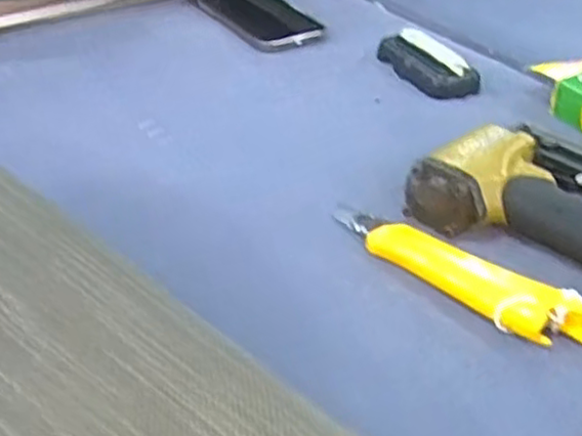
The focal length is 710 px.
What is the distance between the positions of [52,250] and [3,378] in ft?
0.243

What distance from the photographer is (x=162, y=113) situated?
57.3 centimetres

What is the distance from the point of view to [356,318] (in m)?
0.388

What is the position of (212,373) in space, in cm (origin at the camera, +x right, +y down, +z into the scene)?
(-3.0, 5.9, 27.0)

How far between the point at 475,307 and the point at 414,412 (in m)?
0.078

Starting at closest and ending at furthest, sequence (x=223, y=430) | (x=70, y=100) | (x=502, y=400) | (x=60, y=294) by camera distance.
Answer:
1. (x=223, y=430)
2. (x=60, y=294)
3. (x=502, y=400)
4. (x=70, y=100)

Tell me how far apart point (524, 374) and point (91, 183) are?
1.028 feet

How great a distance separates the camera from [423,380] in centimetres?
35.7

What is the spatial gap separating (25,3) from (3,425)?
1.679ft

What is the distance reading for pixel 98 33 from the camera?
26.79 inches

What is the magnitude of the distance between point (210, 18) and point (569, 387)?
52.3 cm

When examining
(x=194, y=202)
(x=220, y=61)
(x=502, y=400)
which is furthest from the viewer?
(x=220, y=61)

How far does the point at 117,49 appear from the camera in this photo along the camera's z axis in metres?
0.653

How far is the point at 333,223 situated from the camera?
45.8cm

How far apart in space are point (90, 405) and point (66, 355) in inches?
1.04

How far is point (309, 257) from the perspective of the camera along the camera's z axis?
0.433m

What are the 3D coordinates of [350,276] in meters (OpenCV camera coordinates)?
(0.035, 0.035, 0.416)

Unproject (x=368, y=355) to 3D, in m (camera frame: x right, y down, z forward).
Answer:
(0.040, 0.072, 0.368)

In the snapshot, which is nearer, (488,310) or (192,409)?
(192,409)

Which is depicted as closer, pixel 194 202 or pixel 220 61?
pixel 194 202

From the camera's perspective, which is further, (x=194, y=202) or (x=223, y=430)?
(x=194, y=202)

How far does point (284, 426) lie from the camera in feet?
0.826

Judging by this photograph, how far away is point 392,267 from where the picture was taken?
16.54 inches
